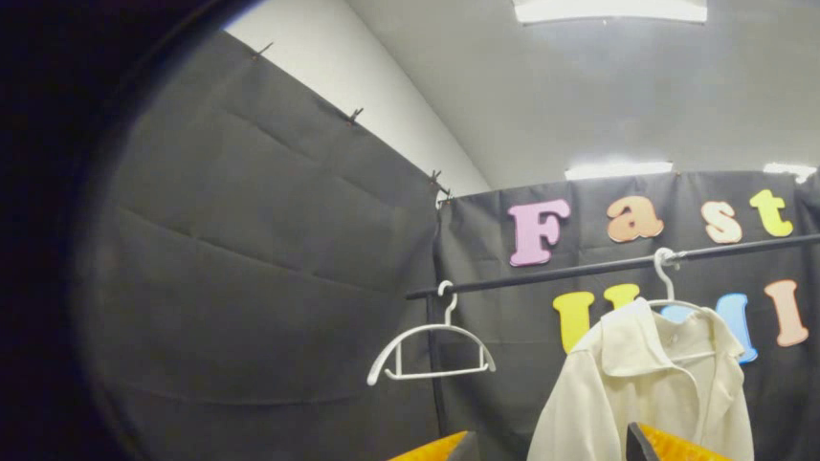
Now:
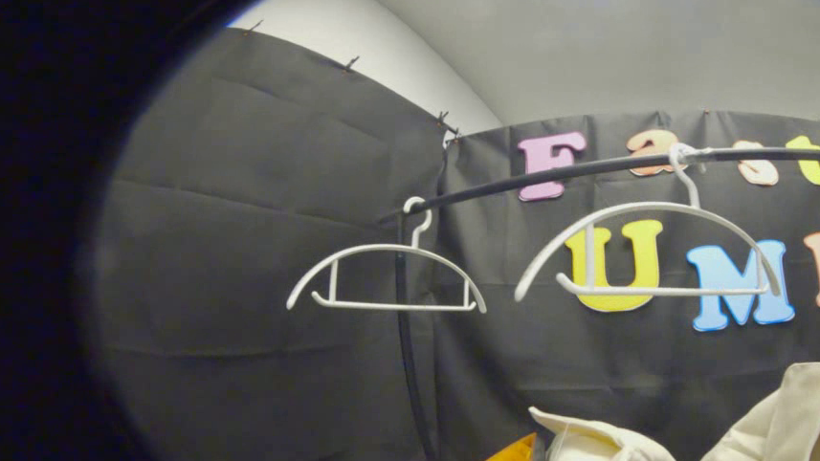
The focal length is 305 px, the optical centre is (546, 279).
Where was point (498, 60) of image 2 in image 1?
[483, 114]
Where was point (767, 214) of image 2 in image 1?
[731, 268]
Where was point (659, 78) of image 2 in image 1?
[633, 134]
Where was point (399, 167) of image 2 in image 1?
[400, 230]
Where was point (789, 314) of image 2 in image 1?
[752, 355]
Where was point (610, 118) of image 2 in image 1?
[592, 184]
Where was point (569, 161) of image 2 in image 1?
[555, 229]
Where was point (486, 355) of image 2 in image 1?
[486, 404]
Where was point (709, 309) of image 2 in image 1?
hidden
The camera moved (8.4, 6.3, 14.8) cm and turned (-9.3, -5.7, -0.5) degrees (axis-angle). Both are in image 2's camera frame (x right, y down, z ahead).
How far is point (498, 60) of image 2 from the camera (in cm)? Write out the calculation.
Match in image 1: (483, 114)
Lens distortion: too large to triangulate
Depth by eye ~ 205.3 cm
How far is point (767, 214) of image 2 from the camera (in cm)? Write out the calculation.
Match in image 1: (731, 268)
Lens distortion: too large to triangulate
Depth by eye ~ 91.7 cm
